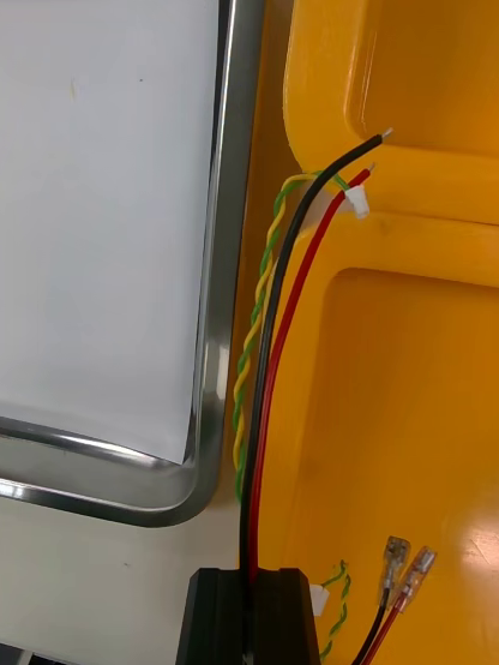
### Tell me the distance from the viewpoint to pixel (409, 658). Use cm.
24.8 centimetres.

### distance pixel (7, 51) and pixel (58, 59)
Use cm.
2.2 centimetres.

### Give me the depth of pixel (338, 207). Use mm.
124 millimetres.

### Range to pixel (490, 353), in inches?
7.6 inches.

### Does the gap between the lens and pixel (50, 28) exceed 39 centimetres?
No.

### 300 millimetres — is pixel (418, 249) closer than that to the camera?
Yes.

